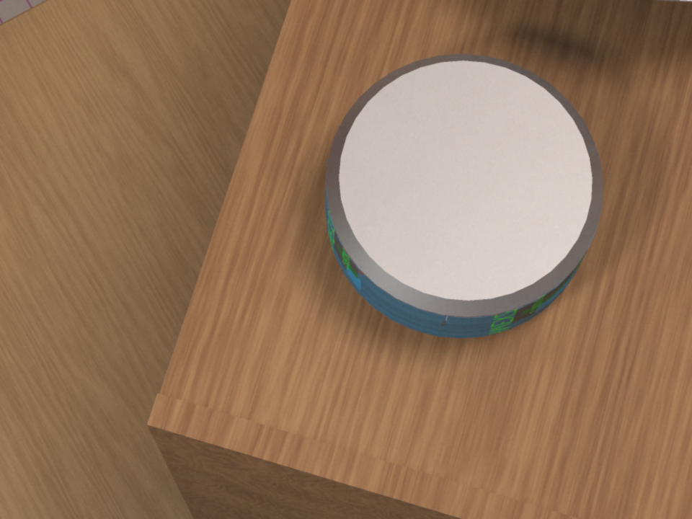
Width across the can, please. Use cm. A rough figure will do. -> Approx. 8 cm.
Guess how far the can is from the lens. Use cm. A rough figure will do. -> Approx. 53 cm.
